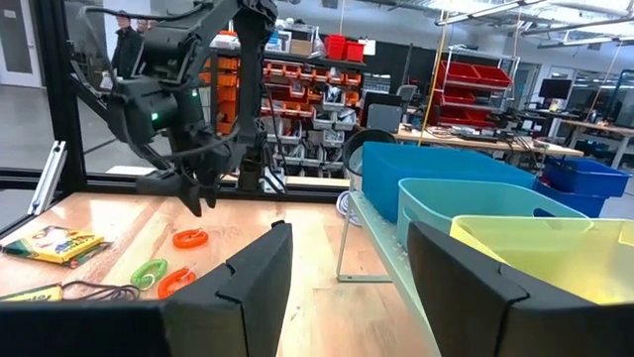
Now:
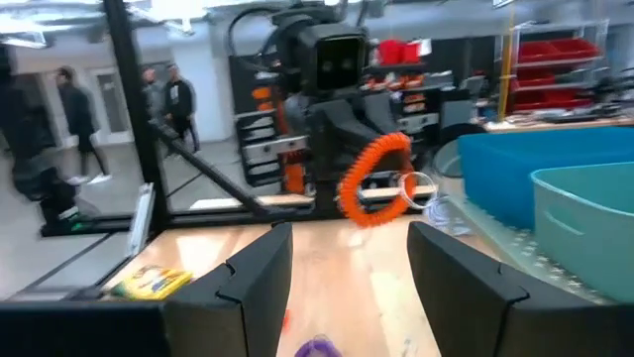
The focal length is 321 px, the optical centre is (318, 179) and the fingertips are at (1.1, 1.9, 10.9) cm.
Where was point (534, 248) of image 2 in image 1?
[396, 238]
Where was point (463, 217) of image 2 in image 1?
[355, 210]
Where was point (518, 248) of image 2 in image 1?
[385, 237]
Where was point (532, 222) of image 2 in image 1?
[396, 218]
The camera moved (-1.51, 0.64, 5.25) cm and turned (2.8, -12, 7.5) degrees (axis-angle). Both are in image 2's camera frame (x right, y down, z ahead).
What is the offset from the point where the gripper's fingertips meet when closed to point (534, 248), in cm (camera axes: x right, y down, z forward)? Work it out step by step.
Same point in image 1: (396, 238)
Lens distortion: small
With the camera's turn undone = (396, 238) rotated by (-2.8, 12, -7.5) degrees = (482, 243)
Disparity in x = 482 − 534 = -52 px
Pixels from centre = 482 − 318 = 164 px
Depth = (focal length × move right − pixels from centre × move ahead) / disparity = (321 × (-1.51) − 164 × 5.25) / (-52) = (-484.71 − 861) / (-52) = -1345.71 / (-52) = 25.9 cm
Right of the camera ≈ 17.6 cm
Down from the camera ≈ 5.6 cm
Offset = (right, down, depth) − fingertips = (17.6, 5.6, 25.9) − (1.1, 1.9, 10.9) = (16.5, 3.7, 15.0) cm
Between the fingers? no
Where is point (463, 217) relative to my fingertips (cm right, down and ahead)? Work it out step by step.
Same point in image 1: (355, 210)
Lens distortion: small
With the camera's turn undone = (355, 210) rotated by (-2.8, 12, -7.5) degrees = (431, 218)
Disparity in x = 431 − 463 = -32 px
Pixels from centre = 431 − 318 = 113 px
Depth = (focal length × move right − pixels from centre × move ahead) / disparity = (321 × (-1.51) − 113 × 5.25) / (-32) = (-484.71 − 593.25) / (-32) = -1077.96 / (-32) = 33.7 cm
Right of the camera = (x − centre x) × depth / focal length = (463 − 318) × 33.7 / 321 = 15.2 cm
Down from the camera = (y − centre y) × depth / focal length = (217 − 179) × 33.7 / 321 = 4.0 cm
Offset = (right, down, depth) − fingertips = (15.2, 4.0, 33.7) − (1.1, 1.9, 10.9) = (14.1, 2.1, 22.8) cm
Between the fingers? no
